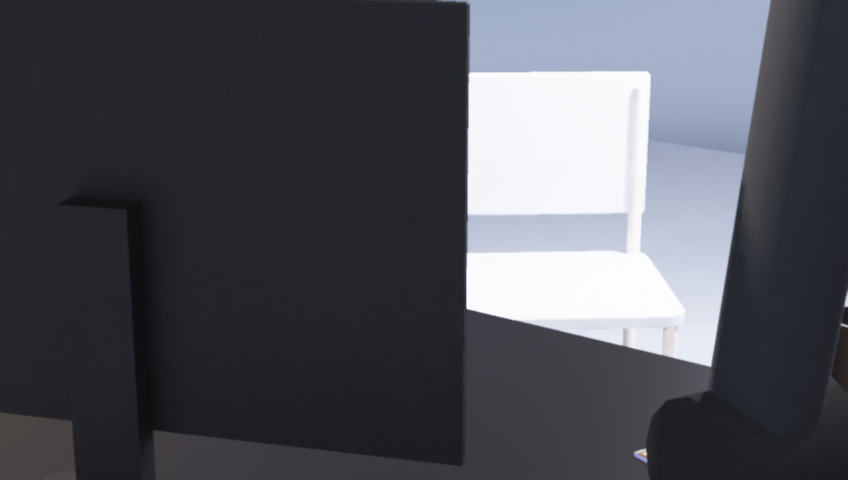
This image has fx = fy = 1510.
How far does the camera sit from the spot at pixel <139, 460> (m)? 1.142 m
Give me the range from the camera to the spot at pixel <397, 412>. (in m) 1.103 m
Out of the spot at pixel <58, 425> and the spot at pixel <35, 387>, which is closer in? the spot at pixel <35, 387>
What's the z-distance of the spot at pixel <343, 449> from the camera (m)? 1.123 m
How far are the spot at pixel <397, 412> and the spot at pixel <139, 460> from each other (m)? 0.204 m
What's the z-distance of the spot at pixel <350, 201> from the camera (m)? 1.068 m
